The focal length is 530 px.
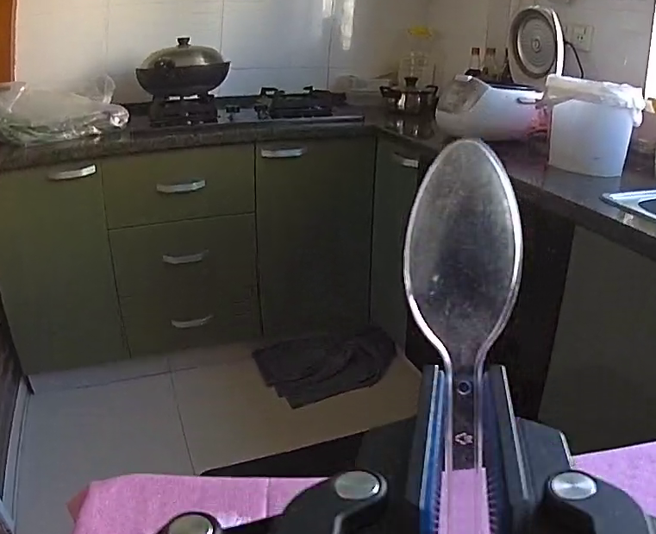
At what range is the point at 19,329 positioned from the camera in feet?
4.938

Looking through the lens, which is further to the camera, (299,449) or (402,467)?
(299,449)

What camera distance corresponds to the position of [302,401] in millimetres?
1645

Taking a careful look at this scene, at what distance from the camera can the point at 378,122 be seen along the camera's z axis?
167.2 centimetres

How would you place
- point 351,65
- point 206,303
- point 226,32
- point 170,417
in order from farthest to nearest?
1. point 351,65
2. point 226,32
3. point 206,303
4. point 170,417

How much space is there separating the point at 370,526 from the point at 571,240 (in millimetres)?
962

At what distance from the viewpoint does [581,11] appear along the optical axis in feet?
4.623

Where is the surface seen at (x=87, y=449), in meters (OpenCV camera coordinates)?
(-0.740, 0.525, 1.395)

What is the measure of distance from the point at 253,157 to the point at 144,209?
1.198ft

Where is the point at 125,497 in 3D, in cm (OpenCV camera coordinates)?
(-18.1, 18.8, 39.6)

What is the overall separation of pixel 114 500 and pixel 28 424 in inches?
54.17

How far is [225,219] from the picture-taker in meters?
1.616

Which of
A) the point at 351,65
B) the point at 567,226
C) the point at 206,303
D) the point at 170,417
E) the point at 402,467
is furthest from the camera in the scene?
the point at 351,65

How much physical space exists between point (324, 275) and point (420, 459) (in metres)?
1.726

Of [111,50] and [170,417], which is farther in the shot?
[111,50]

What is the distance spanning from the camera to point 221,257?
5.453 feet

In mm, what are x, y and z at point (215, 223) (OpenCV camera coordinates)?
(-351, -131, 1607)

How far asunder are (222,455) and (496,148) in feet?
3.684

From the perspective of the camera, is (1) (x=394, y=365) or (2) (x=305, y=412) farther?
(1) (x=394, y=365)

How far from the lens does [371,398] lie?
165.7 centimetres

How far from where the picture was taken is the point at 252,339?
1856 mm

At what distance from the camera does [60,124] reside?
1.416 metres

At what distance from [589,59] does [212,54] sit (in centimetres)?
120.5
